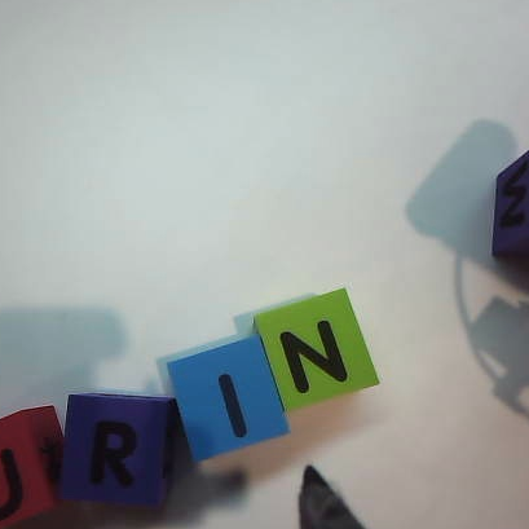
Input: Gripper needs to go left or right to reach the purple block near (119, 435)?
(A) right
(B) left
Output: B
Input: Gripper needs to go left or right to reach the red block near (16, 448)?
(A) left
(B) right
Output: A
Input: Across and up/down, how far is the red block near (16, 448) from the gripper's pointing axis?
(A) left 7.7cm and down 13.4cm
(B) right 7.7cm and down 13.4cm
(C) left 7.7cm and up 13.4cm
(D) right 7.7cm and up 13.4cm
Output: A
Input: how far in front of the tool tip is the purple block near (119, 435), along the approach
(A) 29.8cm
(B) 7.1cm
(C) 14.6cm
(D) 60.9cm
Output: C
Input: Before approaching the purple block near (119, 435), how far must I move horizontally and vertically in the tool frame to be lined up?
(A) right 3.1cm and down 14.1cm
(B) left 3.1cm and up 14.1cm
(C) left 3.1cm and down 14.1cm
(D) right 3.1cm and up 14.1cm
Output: C
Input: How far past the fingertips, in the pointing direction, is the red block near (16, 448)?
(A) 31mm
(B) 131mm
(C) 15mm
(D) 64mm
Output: B
